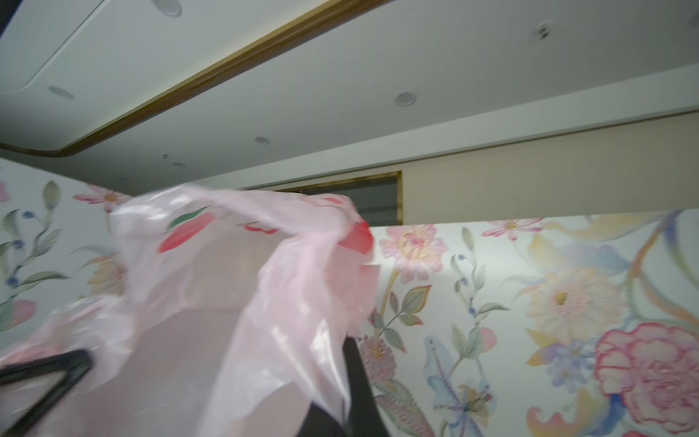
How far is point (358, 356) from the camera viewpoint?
0.079 metres

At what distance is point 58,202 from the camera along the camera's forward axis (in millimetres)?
526

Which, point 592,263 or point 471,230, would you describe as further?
point 471,230

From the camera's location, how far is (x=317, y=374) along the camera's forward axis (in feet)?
0.262

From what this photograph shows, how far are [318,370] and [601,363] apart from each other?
36.7 cm

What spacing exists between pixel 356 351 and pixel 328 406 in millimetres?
22

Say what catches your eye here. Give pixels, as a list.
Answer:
- bag (235,302)

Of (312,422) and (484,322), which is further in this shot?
(484,322)

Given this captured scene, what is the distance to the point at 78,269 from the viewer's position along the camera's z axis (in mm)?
524

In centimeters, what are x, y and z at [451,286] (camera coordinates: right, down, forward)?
(17.5, 11.7, 38.4)

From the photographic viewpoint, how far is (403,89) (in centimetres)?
109.9

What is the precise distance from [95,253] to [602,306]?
905 millimetres

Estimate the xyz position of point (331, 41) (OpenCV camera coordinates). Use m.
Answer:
(-0.033, -0.597, 0.941)

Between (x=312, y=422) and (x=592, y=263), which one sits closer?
(x=312, y=422)

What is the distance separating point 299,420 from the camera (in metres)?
0.108

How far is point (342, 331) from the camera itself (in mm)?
85

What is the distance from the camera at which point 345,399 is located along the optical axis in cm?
6.3

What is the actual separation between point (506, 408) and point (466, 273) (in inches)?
6.19
